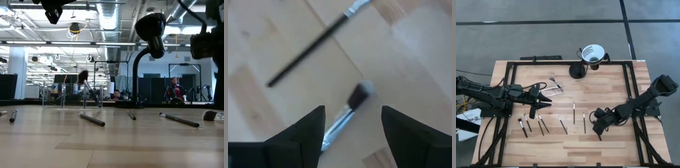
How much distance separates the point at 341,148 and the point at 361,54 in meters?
0.09

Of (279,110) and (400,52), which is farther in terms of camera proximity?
(279,110)

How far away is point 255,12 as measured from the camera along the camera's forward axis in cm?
16.3

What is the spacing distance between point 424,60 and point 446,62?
1.6 centimetres

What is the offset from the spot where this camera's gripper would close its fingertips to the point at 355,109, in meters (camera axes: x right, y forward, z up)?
(0.003, 0.025, -0.004)

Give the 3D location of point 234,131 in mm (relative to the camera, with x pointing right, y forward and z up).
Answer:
(-120, 169, -54)

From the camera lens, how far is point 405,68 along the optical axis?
0.410 ft

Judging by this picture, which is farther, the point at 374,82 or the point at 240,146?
the point at 374,82

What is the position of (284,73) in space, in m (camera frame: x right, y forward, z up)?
(-0.057, 0.153, 0.011)

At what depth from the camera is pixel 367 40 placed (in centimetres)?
13.3

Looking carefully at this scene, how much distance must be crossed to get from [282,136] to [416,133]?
5.7cm

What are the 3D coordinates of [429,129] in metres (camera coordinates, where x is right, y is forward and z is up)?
(0.041, 0.068, -0.021)

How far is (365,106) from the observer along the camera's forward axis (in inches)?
5.24

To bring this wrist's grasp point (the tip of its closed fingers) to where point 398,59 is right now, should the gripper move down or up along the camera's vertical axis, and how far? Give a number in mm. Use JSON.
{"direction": "up", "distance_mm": 39}

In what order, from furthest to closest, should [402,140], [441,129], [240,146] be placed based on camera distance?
[441,129] > [402,140] > [240,146]

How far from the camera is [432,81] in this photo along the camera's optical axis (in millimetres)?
120

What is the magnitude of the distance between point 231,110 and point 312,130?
148 millimetres

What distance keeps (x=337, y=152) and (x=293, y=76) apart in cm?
8.5

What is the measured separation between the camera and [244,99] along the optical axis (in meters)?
0.17

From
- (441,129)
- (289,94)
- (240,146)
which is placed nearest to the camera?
(240,146)

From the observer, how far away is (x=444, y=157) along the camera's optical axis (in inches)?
2.01

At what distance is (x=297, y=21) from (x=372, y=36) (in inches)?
2.98

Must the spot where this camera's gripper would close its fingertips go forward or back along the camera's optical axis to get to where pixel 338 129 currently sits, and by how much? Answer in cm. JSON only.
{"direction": "forward", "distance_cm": 2.9}

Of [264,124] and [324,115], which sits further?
[264,124]

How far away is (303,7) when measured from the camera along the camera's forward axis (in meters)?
0.15

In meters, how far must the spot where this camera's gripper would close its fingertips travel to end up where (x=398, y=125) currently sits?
0.04

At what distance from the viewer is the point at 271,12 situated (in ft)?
0.52
